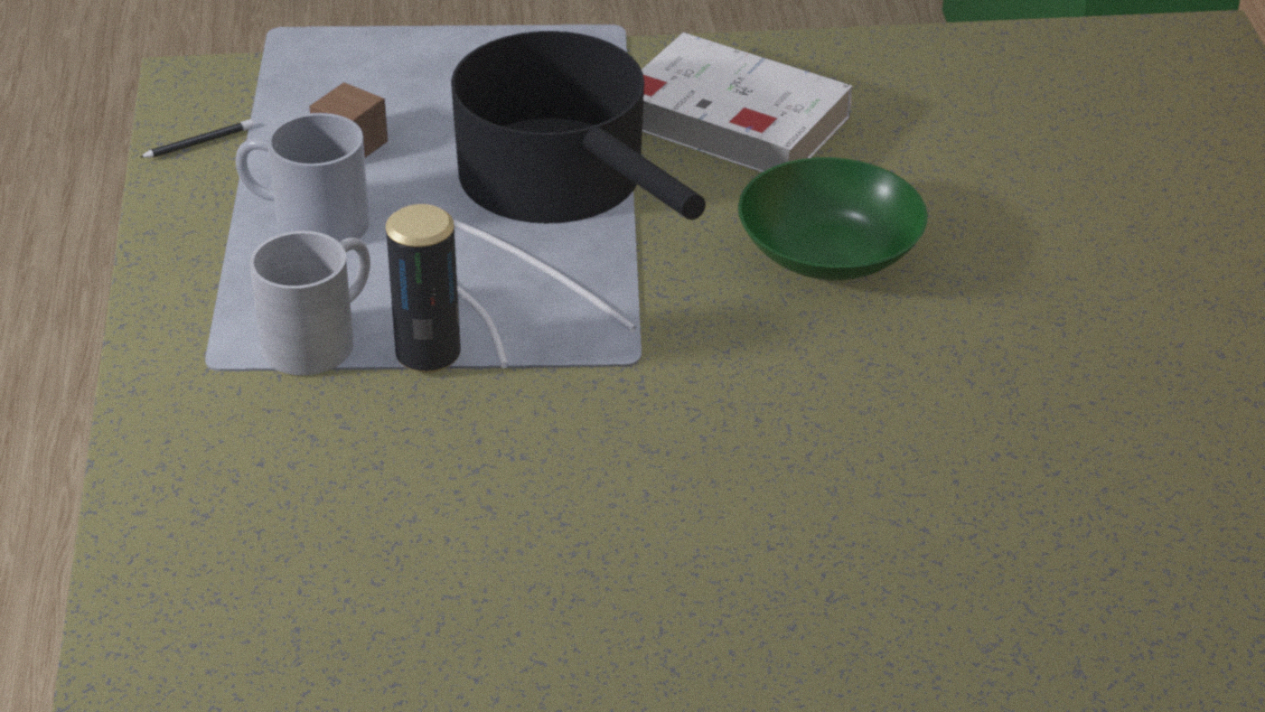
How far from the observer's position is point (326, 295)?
1749 mm

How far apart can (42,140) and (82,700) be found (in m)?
1.933

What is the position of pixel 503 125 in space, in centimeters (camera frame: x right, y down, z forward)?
(-11.9, -21.4, 206.3)

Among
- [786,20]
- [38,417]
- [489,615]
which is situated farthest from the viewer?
[786,20]

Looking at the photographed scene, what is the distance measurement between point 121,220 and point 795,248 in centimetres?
59.1

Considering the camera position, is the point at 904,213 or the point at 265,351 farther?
the point at 904,213

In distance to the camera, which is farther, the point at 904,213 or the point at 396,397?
the point at 904,213

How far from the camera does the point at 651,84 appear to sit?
2064 mm

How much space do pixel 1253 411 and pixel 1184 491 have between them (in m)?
0.119

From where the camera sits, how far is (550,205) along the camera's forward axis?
1939 mm

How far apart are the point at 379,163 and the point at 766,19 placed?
5.494 ft

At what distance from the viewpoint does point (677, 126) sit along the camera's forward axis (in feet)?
6.696

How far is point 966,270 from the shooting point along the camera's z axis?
190.9cm

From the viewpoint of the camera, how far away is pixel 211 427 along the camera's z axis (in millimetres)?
1742

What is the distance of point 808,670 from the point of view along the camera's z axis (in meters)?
1.550

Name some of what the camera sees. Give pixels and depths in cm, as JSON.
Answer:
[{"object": "pen", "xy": [199, 139], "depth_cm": 203.8}, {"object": "bowl", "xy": [832, 217], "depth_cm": 195.9}]

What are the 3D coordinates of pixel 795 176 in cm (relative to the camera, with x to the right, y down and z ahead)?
(14.3, -15.8, 196.0)

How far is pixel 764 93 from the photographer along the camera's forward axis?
6.737 ft
